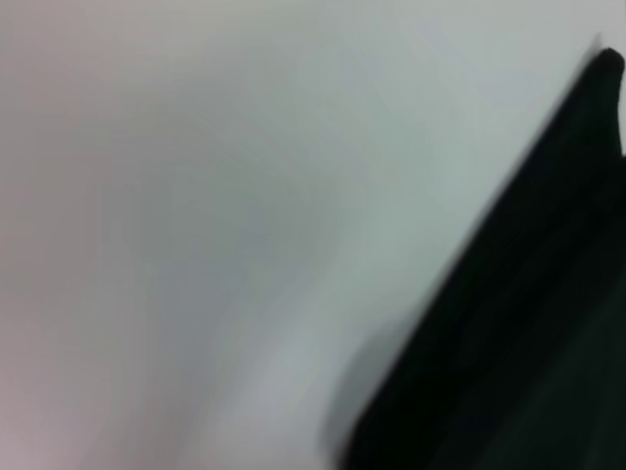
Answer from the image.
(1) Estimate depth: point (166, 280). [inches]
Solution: I'd estimate 5.5 inches.
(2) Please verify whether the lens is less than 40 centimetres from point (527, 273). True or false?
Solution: True
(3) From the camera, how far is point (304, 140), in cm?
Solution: Around 16.7 centimetres.
